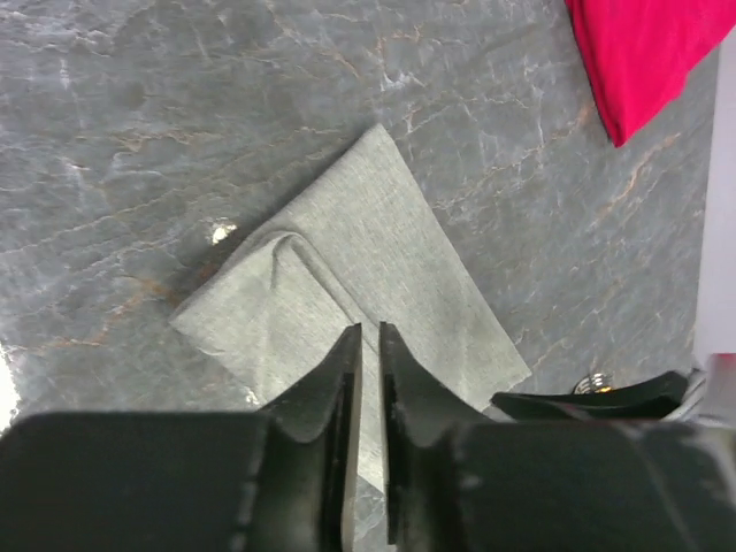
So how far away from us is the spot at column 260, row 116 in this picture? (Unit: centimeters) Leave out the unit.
24.5
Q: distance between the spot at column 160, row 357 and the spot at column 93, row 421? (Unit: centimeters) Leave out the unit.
22.7
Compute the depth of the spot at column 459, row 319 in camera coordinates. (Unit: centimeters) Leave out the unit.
35.8
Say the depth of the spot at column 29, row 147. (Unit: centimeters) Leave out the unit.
19.4
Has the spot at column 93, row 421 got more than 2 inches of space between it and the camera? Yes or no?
no
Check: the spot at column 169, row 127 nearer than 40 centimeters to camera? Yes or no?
yes
